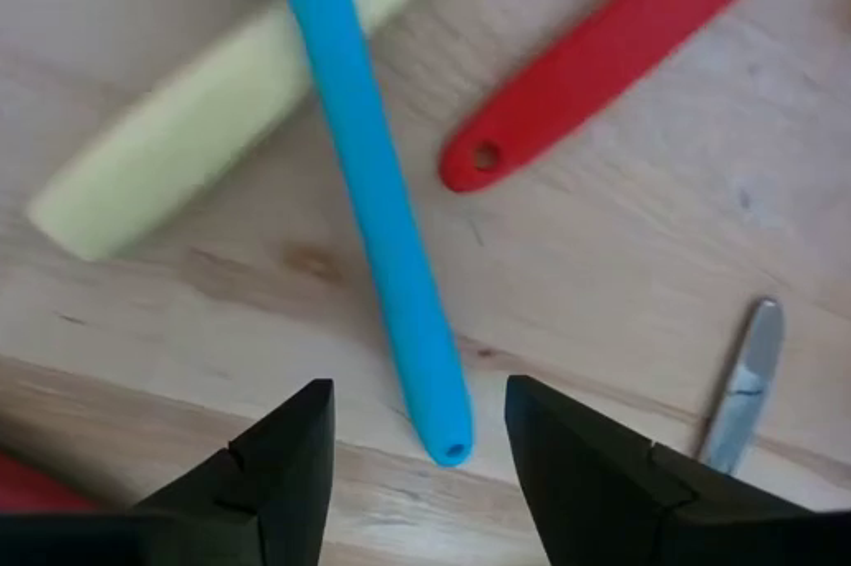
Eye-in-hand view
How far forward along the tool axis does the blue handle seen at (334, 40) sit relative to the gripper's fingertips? 7 mm
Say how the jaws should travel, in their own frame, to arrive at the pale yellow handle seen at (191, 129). 44 mm left, 52 mm up and 13 mm forward
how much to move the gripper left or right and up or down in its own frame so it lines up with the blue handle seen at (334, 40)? 16 mm left and 67 mm up
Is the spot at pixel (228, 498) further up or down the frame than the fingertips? down
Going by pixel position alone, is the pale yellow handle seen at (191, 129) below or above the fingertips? above
